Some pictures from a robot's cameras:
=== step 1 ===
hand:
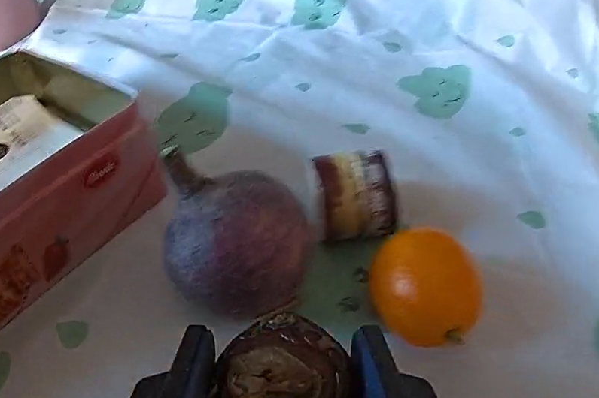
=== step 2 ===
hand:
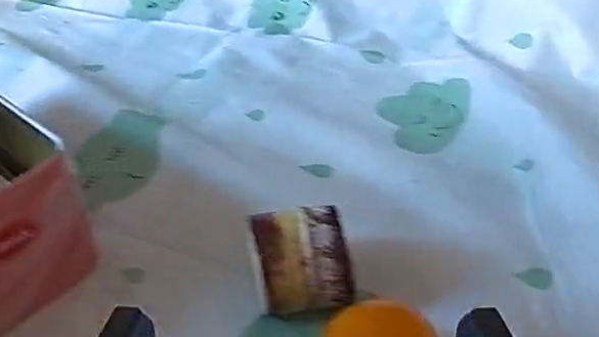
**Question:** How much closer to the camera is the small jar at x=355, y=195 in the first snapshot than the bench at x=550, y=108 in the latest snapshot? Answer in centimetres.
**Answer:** 12.7cm

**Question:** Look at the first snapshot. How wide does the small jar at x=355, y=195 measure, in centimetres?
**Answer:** roughly 2.7cm

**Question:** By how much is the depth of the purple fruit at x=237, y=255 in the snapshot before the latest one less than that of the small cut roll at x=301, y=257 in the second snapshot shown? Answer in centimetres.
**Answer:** 5.4cm

